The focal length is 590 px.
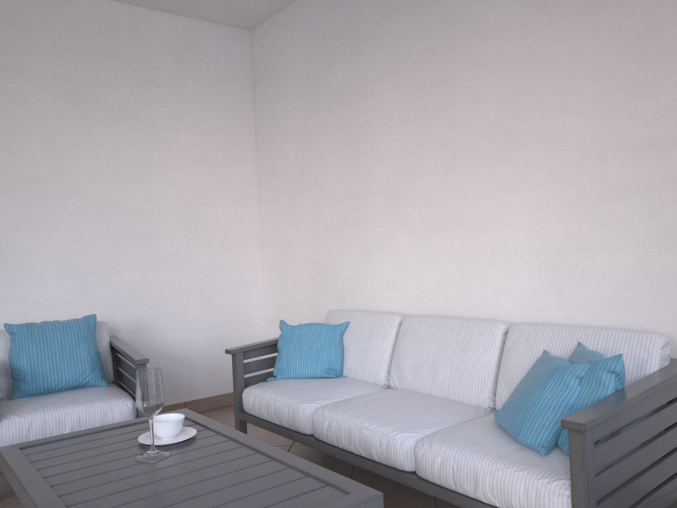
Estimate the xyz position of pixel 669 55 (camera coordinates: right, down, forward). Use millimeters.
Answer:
(1244, -745, 2205)

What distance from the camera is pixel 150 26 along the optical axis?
13.6 feet

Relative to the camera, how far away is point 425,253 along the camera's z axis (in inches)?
127

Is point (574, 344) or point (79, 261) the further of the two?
point (79, 261)

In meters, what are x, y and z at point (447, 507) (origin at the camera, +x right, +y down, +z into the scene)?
(0.47, 1.08, 2.50)

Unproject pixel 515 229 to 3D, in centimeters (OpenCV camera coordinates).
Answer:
(83, -12, 277)

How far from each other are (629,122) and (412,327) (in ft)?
4.52

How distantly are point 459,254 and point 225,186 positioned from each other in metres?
2.12

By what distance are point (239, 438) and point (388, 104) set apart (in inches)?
84.4

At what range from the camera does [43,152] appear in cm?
369

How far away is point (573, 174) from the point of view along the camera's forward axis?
253 cm

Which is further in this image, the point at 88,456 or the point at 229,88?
the point at 229,88

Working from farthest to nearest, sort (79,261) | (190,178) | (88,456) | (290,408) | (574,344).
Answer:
1. (190,178)
2. (79,261)
3. (290,408)
4. (574,344)
5. (88,456)

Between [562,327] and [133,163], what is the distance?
2994mm

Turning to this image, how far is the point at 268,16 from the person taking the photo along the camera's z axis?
4368 millimetres

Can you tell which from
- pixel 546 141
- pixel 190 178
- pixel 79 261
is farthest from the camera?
pixel 190 178

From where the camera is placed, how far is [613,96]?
2378 millimetres

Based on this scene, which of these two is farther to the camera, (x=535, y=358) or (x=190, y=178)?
(x=190, y=178)

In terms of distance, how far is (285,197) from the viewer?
4.32 meters

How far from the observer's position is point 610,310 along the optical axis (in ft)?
7.94

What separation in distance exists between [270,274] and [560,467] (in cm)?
300

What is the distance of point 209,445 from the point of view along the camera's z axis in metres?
2.01

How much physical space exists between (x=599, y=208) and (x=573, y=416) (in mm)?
1074
